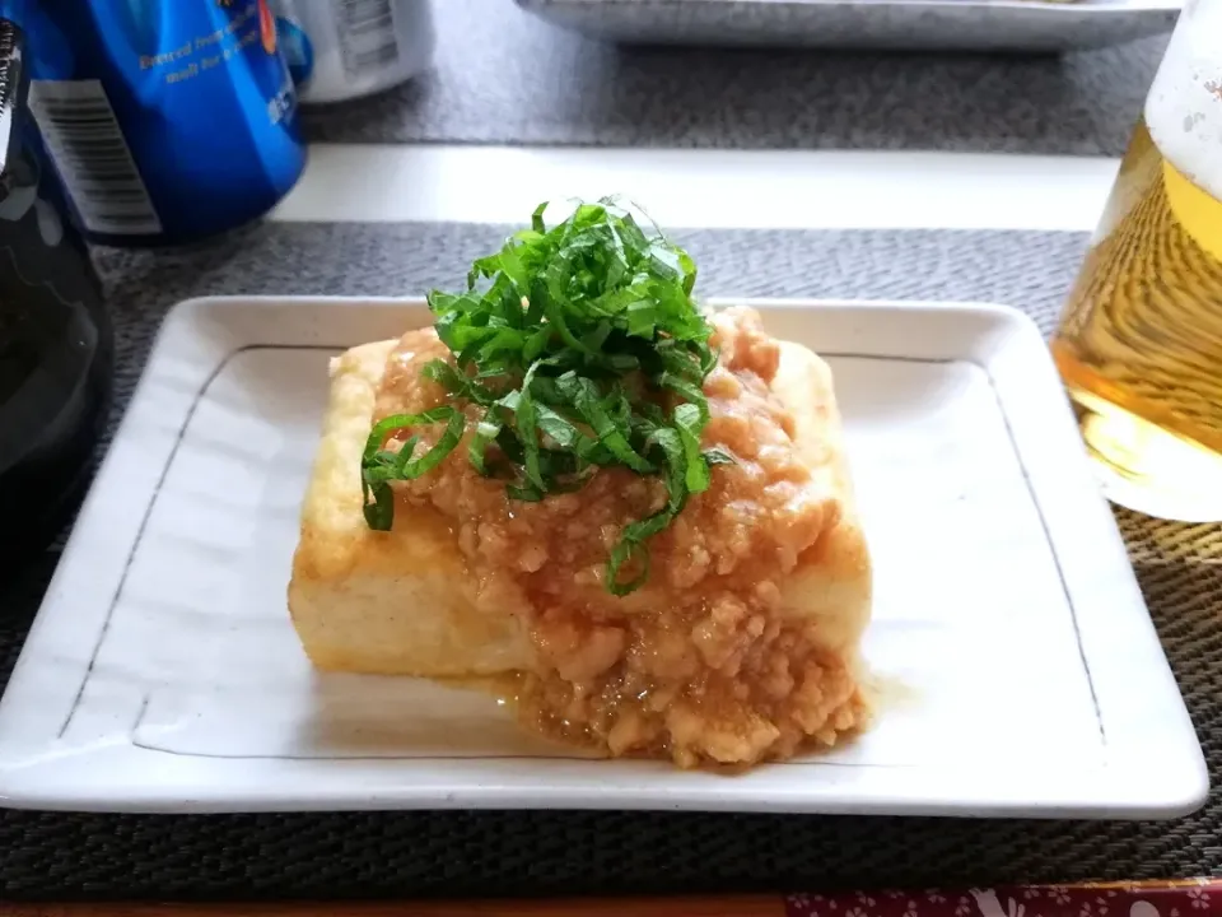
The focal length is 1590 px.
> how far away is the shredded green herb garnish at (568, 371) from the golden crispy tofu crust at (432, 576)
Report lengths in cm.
4.5 centimeters
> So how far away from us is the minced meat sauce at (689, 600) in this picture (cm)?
28.5 centimeters
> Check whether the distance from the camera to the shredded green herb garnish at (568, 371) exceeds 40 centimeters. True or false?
false
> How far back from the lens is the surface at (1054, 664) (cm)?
29.2 centimeters
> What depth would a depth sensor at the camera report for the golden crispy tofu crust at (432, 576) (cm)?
28.9 centimeters
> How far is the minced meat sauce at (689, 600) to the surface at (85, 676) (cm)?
10.9 centimeters
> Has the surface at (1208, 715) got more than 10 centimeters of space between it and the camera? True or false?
true
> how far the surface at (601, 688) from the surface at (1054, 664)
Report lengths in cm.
8.3 centimeters
